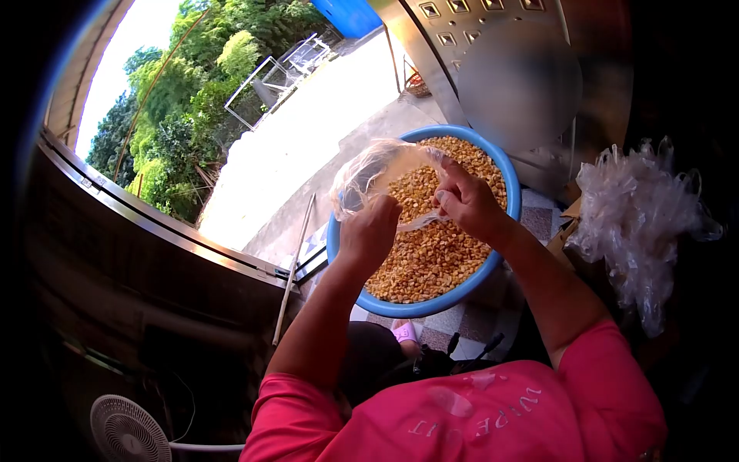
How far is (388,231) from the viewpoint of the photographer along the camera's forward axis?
32.5 cm

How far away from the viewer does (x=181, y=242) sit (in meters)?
0.804

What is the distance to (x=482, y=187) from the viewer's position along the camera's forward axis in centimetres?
27.5

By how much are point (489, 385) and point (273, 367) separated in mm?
297

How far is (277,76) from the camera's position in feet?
19.727

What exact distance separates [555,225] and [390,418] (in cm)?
88.3

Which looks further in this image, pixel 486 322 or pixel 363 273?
pixel 486 322

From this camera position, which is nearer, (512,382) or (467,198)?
(512,382)

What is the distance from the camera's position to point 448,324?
0.826 meters

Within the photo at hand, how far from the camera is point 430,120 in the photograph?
5.514 ft

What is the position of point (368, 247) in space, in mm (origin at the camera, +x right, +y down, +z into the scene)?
(-19, 13, 313)

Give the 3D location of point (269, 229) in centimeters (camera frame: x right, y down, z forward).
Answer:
(-121.8, -7.7, 233.6)

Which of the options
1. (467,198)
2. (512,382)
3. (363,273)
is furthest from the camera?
(363,273)

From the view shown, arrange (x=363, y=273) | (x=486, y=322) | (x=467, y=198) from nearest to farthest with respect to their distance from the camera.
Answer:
1. (x=467, y=198)
2. (x=363, y=273)
3. (x=486, y=322)

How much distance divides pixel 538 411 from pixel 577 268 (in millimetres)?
365

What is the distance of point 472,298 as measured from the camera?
0.784m

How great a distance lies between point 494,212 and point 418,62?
75.1 cm

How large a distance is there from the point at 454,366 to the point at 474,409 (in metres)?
0.148

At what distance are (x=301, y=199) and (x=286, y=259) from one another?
2.389 ft

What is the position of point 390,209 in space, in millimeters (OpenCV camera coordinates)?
(10, -37, 318)

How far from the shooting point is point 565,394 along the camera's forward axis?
5.33 inches

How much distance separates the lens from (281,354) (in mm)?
290
